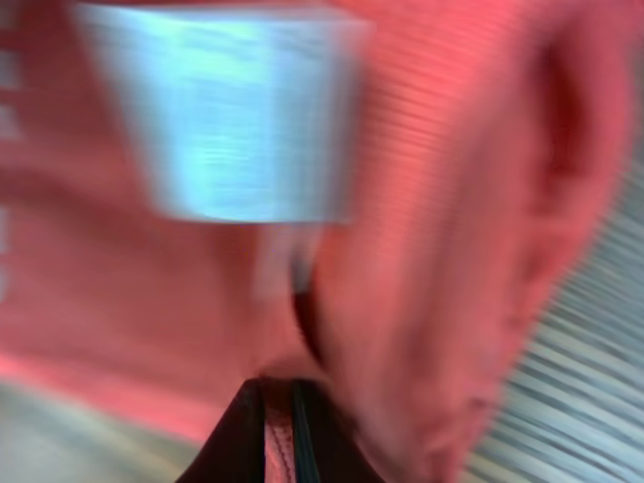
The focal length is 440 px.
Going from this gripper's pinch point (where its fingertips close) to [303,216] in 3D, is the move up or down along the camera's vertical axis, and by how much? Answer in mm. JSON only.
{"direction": "up", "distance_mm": 41}

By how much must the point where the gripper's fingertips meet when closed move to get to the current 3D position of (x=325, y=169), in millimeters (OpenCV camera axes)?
(9, -53, 16)

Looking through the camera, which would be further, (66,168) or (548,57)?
(66,168)

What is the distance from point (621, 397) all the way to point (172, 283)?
132mm

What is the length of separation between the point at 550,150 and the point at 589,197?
1.4 centimetres

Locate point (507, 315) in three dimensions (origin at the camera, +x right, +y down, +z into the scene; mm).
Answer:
(48, 19, 116)

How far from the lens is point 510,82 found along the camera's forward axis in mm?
102

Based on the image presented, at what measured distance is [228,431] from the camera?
67mm

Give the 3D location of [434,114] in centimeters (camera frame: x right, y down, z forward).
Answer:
(2.6, -3.0, 10.5)

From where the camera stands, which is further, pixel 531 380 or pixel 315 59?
pixel 531 380

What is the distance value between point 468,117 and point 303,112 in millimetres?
39

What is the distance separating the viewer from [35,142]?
12.1 centimetres

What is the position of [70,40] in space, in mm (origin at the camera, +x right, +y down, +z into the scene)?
(-69, -55, 113)

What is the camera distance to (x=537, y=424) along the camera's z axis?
0.135 m

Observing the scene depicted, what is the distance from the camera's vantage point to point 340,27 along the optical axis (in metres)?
0.103

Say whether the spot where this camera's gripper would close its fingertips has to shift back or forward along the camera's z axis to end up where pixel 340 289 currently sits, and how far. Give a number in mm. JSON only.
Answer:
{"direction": "forward", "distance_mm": 19}

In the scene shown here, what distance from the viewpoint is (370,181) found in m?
0.111

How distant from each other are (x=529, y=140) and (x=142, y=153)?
0.100 m

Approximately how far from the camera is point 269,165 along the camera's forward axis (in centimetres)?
11.1

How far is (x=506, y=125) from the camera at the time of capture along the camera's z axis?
10.6 cm

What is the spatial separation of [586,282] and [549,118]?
1.82 inches

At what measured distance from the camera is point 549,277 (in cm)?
11.5

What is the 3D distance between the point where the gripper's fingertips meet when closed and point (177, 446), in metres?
0.097

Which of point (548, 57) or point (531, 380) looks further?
point (531, 380)

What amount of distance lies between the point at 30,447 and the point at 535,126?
22.9cm
